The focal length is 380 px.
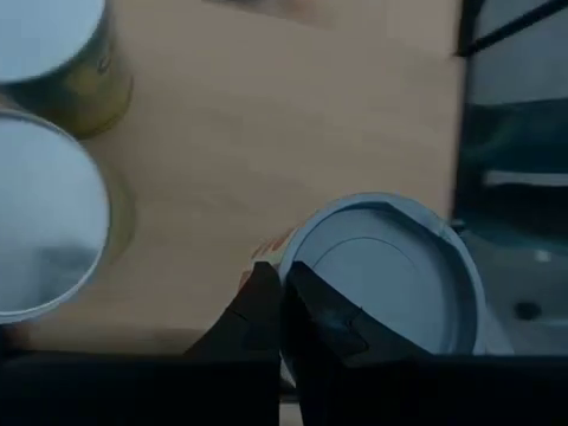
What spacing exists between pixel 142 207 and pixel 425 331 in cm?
16.3

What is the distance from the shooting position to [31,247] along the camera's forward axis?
117 mm

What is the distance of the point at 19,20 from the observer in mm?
114

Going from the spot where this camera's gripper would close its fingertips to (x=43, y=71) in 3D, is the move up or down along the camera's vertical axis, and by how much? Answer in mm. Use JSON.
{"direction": "up", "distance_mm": 66}

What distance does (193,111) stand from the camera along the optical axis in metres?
0.227

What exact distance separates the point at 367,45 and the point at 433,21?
110 mm

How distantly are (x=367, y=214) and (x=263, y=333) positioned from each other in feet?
0.229

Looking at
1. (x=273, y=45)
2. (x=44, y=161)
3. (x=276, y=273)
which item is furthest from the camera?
(x=273, y=45)

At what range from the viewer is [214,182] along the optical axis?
0.231 metres

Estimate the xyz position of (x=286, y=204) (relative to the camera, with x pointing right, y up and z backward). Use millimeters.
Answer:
(1, 6, -246)

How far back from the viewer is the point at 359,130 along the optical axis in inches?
10.35

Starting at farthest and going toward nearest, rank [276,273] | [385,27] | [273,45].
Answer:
1. [385,27]
2. [273,45]
3. [276,273]

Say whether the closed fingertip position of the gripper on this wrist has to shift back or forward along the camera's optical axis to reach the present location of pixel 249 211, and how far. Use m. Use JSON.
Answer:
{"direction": "forward", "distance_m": 0.128}

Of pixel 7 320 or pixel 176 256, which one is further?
pixel 176 256

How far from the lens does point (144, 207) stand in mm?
218

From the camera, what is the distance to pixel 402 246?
0.127 m

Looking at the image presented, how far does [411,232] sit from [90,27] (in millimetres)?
127

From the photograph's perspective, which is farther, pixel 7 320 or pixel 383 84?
pixel 383 84

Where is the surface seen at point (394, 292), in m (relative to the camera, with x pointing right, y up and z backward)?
(0.035, -0.026, -0.126)

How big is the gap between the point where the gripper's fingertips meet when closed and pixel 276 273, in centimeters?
1.6

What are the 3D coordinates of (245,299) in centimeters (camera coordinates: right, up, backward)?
(-0.8, -1.8, -7.8)

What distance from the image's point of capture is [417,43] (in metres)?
0.329

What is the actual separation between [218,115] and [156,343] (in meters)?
0.147

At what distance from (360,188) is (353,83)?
0.071 m

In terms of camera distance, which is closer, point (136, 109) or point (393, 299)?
point (393, 299)

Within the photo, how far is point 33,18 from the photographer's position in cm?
11.6

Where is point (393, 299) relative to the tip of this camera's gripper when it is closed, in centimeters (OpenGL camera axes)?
(3.4, -0.8, -1.6)
